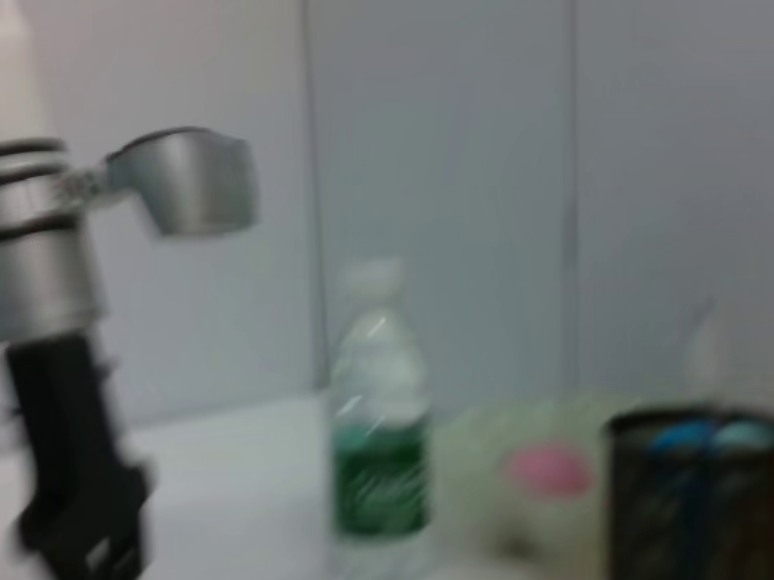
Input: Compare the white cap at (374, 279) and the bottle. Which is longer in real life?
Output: The bottle.
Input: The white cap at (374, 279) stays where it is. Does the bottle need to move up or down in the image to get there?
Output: Up.
